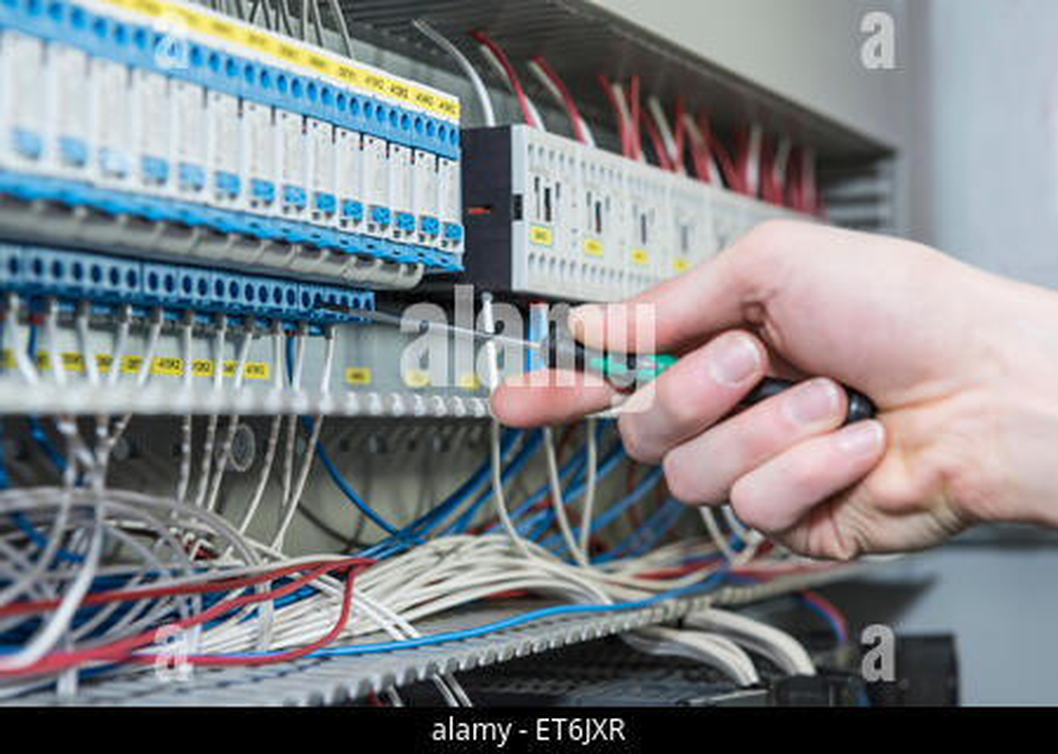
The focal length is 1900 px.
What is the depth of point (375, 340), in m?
0.724
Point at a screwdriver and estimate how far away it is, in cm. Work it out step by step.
Position in the image: (597, 361)
Edges: (323, 305), (875, 413)
Size in the image = sqrt((875 - 323)^2 + (413 - 305)^2) = 562 px
True size: about 17.0 cm
Depth = focal length * true size / size in the image = 1900 * 17.0 / 562 = 57.5 cm
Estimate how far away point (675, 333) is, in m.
0.578
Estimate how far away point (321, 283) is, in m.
0.635
